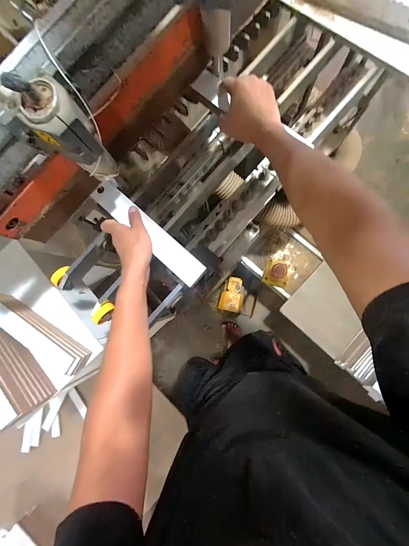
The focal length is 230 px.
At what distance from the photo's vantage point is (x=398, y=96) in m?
1.384

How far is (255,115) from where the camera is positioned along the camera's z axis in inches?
14.33

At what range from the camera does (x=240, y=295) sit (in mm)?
1307

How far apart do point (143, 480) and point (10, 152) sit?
0.433 m

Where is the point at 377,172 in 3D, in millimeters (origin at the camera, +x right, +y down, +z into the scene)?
(1099, -636, 1453)

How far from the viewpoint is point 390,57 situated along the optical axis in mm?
426

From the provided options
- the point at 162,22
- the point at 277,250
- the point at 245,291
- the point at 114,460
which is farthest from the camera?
the point at 245,291

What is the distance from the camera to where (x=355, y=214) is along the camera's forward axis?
238 mm

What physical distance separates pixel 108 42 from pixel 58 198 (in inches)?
9.18

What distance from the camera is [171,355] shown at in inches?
57.09

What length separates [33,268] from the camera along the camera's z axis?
615 millimetres

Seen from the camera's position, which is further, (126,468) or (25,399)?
(25,399)

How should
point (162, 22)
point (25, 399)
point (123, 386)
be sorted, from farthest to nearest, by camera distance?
1. point (25, 399)
2. point (162, 22)
3. point (123, 386)

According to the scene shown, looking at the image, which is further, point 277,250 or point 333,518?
point 277,250

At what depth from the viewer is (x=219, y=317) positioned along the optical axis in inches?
57.05

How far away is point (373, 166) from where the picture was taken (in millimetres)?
1479

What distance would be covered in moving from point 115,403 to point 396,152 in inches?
74.96

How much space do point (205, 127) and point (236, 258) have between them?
323 mm

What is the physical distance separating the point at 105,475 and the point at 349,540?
228mm

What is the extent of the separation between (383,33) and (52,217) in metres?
0.698

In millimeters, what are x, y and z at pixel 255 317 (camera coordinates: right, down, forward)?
(326, 282, 1449)

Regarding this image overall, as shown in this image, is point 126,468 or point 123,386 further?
point 123,386

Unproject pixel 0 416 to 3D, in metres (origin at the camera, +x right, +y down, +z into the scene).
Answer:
(-0.484, 0.340, 0.545)
